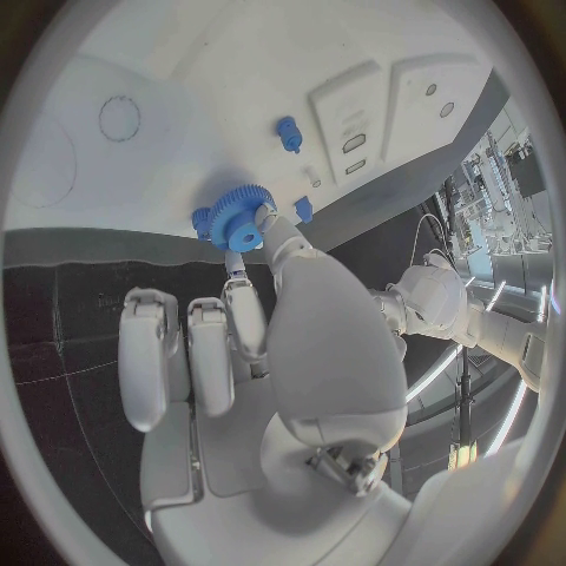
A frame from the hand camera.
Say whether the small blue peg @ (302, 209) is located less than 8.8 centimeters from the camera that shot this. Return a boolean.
false
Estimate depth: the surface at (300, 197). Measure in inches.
7.5 inches
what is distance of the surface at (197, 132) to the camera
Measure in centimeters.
7.2 centimeters
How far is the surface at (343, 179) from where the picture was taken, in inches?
6.6 inches
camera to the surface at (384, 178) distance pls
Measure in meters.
0.205 meters
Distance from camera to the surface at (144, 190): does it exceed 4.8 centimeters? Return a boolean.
true
